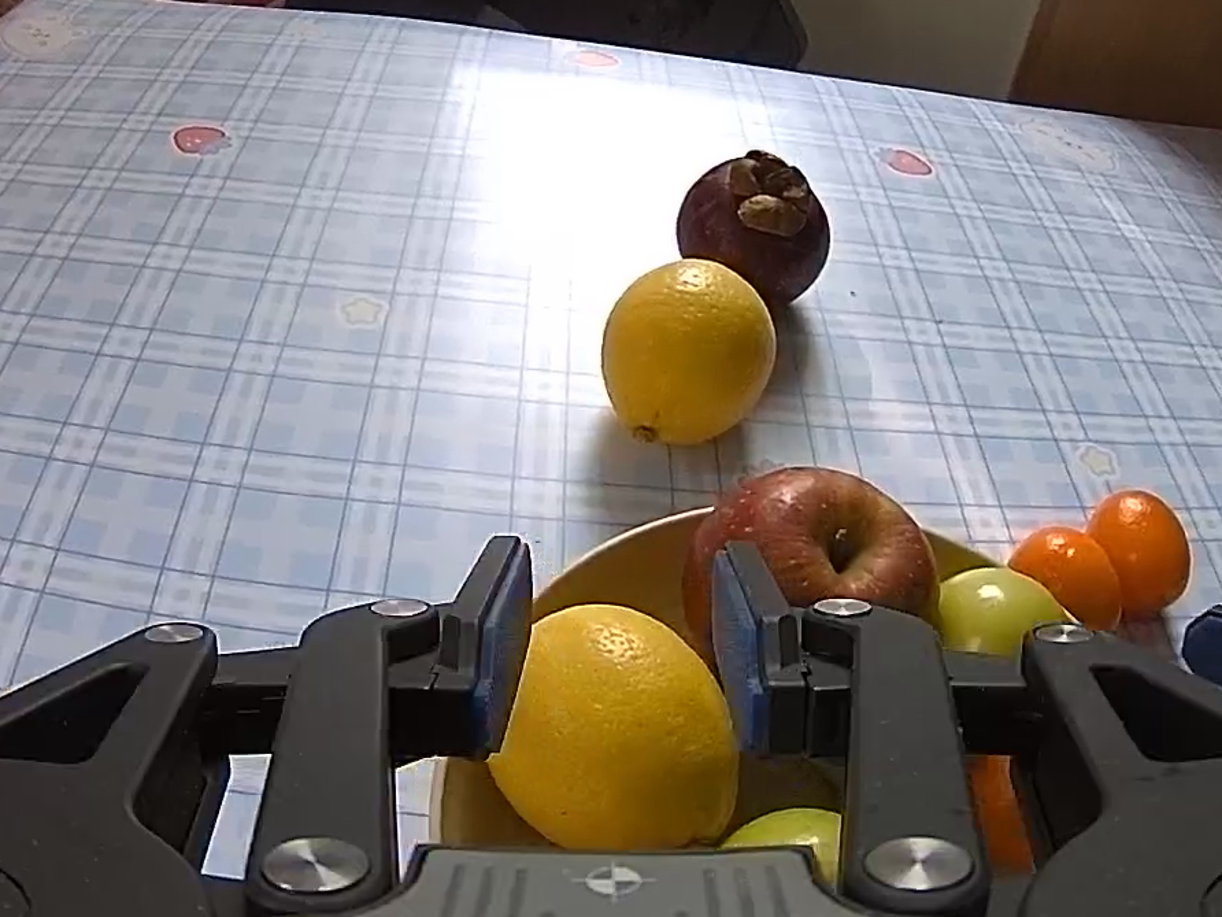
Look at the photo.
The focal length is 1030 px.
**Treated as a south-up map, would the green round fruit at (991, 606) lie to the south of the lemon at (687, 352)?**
no

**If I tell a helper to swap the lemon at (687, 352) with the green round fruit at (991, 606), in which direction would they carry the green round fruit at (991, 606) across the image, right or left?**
left

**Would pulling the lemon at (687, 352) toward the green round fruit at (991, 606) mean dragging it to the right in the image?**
yes

